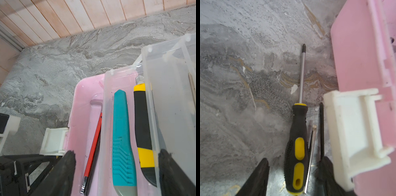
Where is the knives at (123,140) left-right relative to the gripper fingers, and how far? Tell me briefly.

0.7 inches right, approximately.

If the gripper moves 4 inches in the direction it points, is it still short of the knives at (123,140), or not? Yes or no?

no

